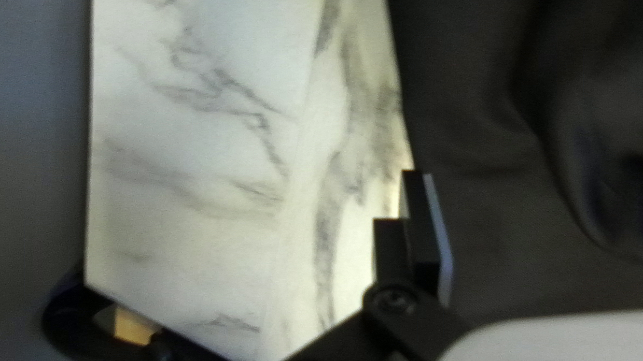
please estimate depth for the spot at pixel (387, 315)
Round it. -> 10 cm.
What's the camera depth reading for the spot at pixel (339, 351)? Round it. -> 10 cm.
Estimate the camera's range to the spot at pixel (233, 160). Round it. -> 35 cm.
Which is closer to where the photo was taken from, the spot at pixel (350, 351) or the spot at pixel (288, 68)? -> The spot at pixel (350, 351).
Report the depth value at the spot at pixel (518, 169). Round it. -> 26 cm.
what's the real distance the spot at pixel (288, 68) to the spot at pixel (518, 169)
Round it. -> 14 cm.
